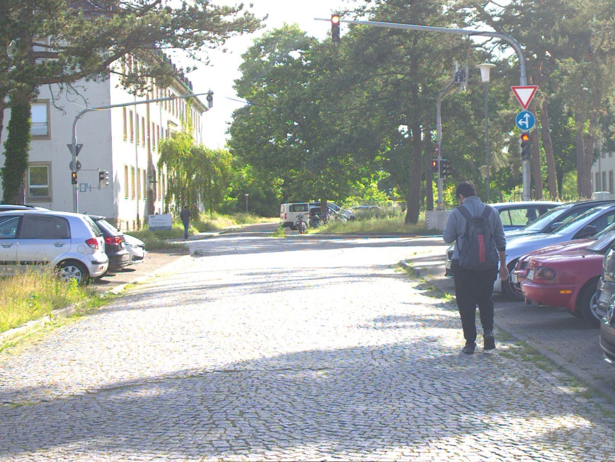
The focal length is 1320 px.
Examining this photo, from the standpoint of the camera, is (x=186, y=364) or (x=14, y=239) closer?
(x=186, y=364)

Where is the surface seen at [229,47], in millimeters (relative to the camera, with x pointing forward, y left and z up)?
(43500, 2576, 5994)

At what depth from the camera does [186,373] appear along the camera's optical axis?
11.8 meters

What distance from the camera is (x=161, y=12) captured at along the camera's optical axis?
133ft

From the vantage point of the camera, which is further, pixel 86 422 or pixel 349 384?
pixel 349 384

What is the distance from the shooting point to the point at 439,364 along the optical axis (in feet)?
41.3

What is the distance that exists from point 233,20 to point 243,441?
37.0 meters

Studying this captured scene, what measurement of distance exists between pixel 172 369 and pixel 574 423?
430 cm

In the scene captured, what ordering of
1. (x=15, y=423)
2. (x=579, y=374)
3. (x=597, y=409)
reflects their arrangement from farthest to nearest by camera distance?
(x=579, y=374)
(x=597, y=409)
(x=15, y=423)

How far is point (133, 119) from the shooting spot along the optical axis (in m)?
77.4

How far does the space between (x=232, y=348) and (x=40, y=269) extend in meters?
11.6

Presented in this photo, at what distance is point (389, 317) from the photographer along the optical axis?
1763cm

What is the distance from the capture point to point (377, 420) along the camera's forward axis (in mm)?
9118

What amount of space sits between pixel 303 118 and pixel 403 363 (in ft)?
222

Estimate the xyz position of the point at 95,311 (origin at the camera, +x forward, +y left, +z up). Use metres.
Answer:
(20.36, 3.28, -1.23)

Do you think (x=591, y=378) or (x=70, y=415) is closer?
(x=70, y=415)

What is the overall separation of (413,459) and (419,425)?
1.23m

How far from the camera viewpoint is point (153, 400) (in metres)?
10.2

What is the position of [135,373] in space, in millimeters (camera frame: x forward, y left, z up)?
(12242, 1598, -1312)

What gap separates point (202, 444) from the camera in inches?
324

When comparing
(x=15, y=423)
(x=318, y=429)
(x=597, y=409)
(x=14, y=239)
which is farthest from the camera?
(x=14, y=239)

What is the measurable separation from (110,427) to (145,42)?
115 ft

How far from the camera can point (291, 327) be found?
634 inches
